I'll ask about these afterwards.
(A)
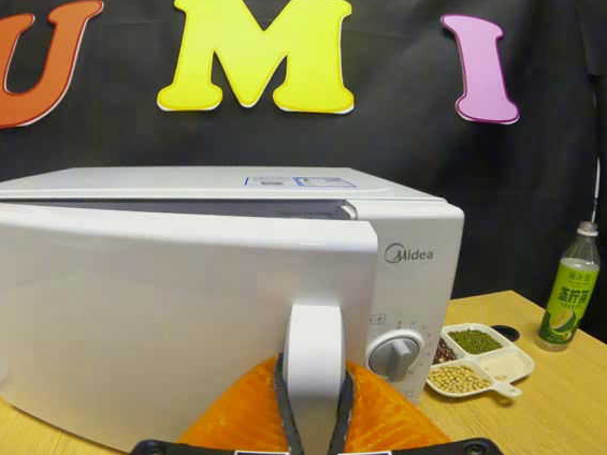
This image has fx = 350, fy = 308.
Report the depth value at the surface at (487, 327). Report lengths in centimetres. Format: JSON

{"value_cm": 40.1}

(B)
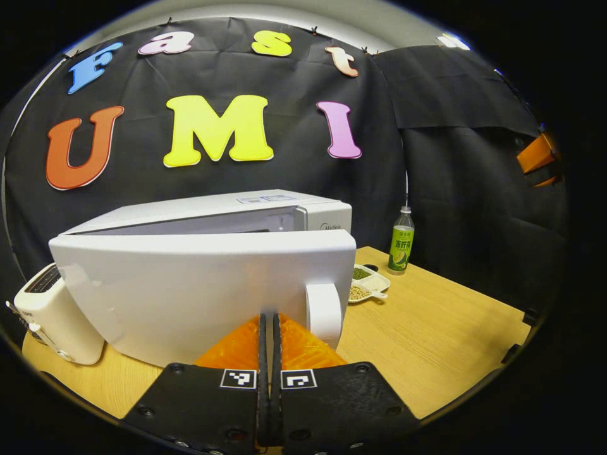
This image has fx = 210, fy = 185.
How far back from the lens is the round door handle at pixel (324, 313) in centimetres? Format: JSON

{"value_cm": 11.6}

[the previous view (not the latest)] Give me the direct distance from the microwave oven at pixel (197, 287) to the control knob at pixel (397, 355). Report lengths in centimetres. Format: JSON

{"value_cm": 13.6}

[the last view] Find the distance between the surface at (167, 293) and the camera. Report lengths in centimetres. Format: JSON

{"value_cm": 11.4}

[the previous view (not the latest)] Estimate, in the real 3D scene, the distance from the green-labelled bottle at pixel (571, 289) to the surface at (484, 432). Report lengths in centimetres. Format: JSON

{"value_cm": 22.8}

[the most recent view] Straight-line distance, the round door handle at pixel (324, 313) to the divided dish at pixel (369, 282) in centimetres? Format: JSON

{"value_cm": 37.1}

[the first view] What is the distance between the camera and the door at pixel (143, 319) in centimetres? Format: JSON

{"value_cm": 12.9}

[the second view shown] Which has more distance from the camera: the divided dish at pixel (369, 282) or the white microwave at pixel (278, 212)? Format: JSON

{"value": "divided dish"}

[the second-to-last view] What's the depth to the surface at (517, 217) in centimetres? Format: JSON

{"value_cm": 64.6}

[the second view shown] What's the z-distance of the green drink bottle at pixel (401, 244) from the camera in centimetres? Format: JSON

{"value_cm": 47.0}

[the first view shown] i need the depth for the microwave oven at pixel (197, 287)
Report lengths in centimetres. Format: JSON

{"value_cm": 12.6}

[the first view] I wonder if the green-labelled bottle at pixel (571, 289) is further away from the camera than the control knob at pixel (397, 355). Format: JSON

{"value": true}

